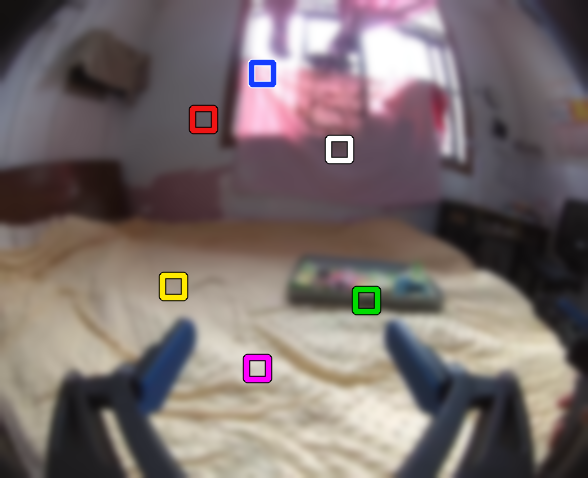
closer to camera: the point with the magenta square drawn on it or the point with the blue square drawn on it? Between the point with the magenta square drawn on it and the point with the blue square drawn on it, the one more in the foreground is the point with the magenta square drawn on it.
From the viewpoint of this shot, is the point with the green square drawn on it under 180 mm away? no
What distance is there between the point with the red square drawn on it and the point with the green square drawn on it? distance from the point with the red square drawn on it to the point with the green square drawn on it is roughly 1469 mm
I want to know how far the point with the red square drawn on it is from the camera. In this image, the depth of the point with the red square drawn on it is roughly 1223 mm.
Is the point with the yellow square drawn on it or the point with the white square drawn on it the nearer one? Of the point with the white square drawn on it and the point with the yellow square drawn on it, the one nearer the lens is the point with the yellow square drawn on it.
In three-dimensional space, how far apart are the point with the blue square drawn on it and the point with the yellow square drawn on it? The actual distance between the point with the blue square drawn on it and the point with the yellow square drawn on it is close to 1440 mm.
